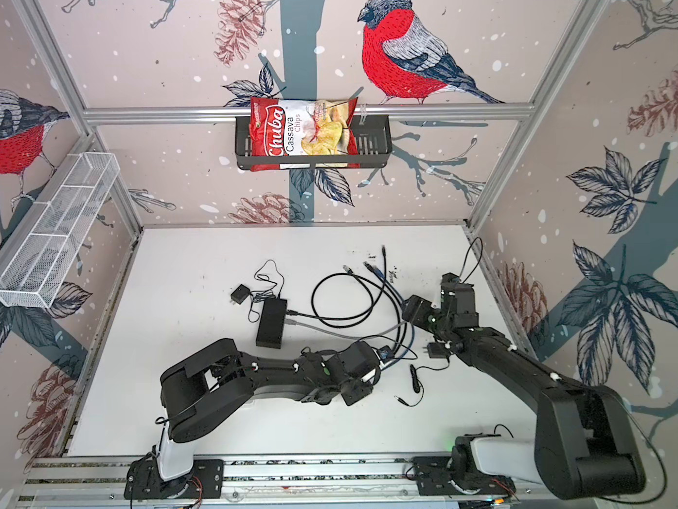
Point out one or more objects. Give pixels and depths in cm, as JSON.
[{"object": "thin black power cord", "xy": [275, 286], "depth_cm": 106.8}, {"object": "short black cable with plug", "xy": [417, 385], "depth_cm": 86.4}, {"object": "red cassava chips bag", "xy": [278, 127], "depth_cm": 90.6}, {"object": "black power adapter", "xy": [240, 294], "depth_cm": 104.0}]
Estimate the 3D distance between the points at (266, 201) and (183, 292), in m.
0.419
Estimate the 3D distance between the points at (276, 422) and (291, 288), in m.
0.380
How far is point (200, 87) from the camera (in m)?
0.934
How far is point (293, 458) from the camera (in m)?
0.781
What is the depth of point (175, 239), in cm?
122.7
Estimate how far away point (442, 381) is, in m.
0.892
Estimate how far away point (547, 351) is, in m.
0.929
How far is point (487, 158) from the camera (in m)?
1.101
